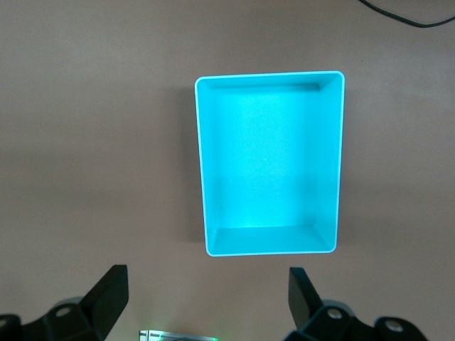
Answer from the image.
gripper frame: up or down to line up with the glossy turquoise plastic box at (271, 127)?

Up.

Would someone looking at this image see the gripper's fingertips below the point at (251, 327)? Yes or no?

No.

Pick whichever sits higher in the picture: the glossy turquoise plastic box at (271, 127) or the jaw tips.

The glossy turquoise plastic box at (271, 127).

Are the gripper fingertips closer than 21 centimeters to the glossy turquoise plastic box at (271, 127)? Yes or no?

No.

